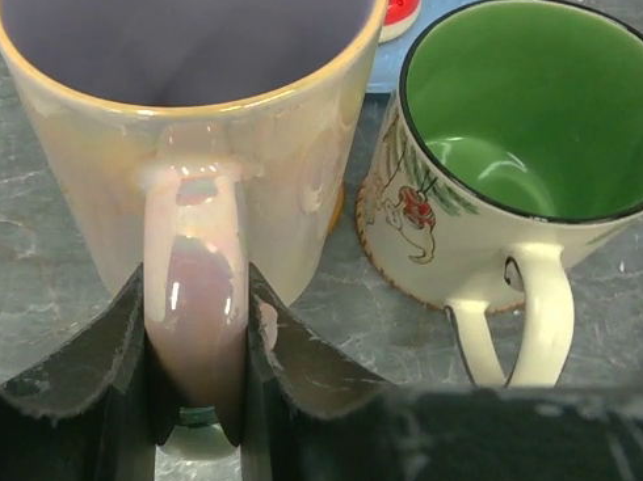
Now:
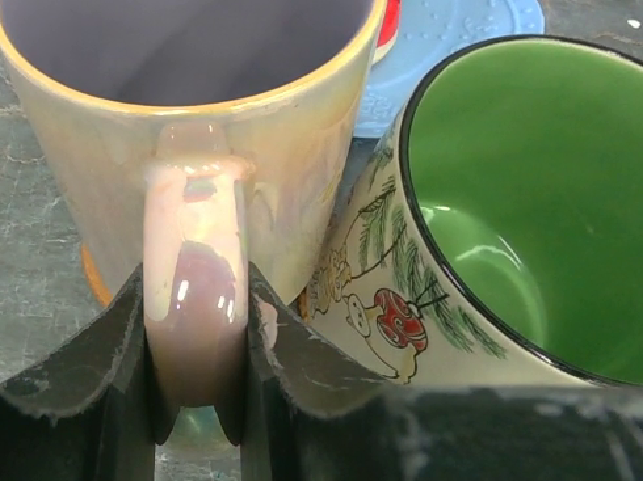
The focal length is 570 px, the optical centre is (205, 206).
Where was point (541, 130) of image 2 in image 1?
[520, 65]
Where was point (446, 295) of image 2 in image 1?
[436, 178]
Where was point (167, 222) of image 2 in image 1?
moved
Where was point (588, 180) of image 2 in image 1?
[564, 98]
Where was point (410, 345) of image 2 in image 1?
[425, 224]
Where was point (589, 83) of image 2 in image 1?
[545, 26]
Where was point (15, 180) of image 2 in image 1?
hidden
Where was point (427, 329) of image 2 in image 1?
[431, 207]
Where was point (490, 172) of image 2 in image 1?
[493, 104]
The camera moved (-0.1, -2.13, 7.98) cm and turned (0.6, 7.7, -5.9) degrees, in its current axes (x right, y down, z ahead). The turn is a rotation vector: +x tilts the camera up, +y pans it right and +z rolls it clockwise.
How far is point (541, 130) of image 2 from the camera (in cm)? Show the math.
Match in image 1: (520, 65)
Lens distortion: small
With the camera's turn undone = (520, 65) rotated by (-0.6, -7.7, 5.9) degrees = (437, 107)
Disparity in x = 437 - 541 = -104 px
Pixels from centre = 437 - 205 = 232 px
Depth = (focal length × move right - pixels from centre × move ahead) / disparity = (570 × (-0.1) - 232 × 7.98) / (-104) = (-57 - 1851.36) / (-104) = -1908.36 / (-104) = 18.3 cm
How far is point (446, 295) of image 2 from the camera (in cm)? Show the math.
Match in image 1: (436, 178)
Lens distortion: small
With the camera's turn undone = (436, 178) rotated by (-0.6, -7.7, 5.9) degrees = (352, 204)
Disparity in x = 352 - 446 = -94 px
Pixels from centre = 352 - 205 = 147 px
Depth = (focal length × move right - pixels from centre × move ahead) / disparity = (570 × (-0.1) - 147 × 7.98) / (-94) = (-57 - 1173.06) / (-94) = -1230.06 / (-94) = 13.1 cm
